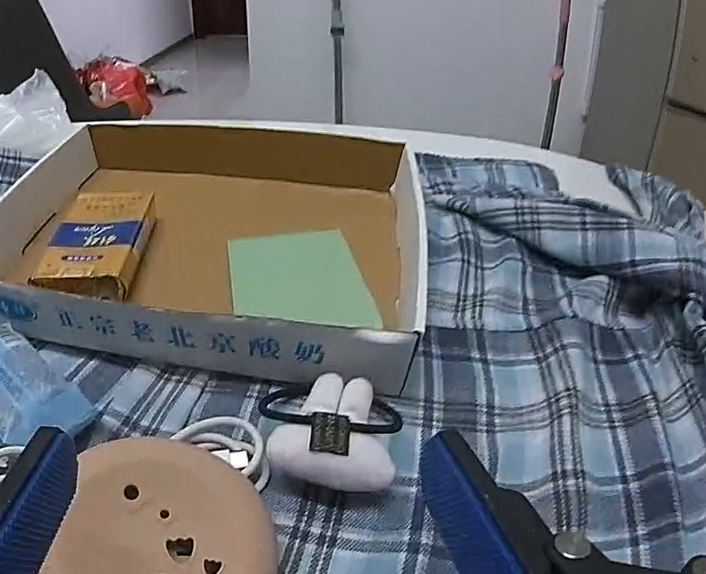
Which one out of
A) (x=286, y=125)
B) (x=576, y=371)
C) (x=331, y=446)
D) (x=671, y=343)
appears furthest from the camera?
(x=286, y=125)

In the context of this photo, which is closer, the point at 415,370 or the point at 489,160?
the point at 415,370

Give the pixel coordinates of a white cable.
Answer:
(225, 447)

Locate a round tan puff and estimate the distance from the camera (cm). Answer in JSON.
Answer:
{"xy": [160, 564], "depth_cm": 14.1}

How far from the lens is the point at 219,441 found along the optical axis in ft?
0.642

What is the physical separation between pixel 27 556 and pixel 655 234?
338 mm

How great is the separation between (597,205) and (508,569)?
319mm

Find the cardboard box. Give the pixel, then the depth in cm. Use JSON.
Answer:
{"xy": [178, 335], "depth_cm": 22.0}

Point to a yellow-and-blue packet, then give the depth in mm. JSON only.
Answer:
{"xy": [96, 244], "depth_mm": 272}

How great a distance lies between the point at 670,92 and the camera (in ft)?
2.729

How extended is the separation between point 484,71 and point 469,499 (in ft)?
4.647

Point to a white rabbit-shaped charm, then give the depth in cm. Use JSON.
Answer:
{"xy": [358, 467], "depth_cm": 18.0}

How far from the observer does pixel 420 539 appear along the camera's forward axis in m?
0.181

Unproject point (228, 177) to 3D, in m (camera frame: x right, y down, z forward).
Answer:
(-0.089, -0.080, 0.374)

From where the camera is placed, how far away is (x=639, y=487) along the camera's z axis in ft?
0.665

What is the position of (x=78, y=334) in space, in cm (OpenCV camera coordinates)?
(-12.9, 2.3, 22.7)

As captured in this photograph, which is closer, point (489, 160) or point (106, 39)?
point (489, 160)

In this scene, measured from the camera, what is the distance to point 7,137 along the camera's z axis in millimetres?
373

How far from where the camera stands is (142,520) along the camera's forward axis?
147 millimetres

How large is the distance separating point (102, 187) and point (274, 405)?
0.232m

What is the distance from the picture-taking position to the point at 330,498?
0.635 ft

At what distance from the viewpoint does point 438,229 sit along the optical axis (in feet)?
1.171
